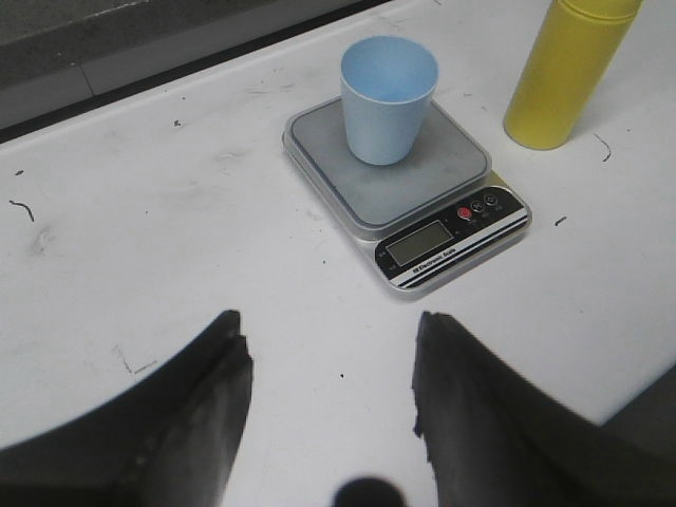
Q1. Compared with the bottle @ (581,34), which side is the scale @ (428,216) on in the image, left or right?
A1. left

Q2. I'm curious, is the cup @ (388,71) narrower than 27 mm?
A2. No

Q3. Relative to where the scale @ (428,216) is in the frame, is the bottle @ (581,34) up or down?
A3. up

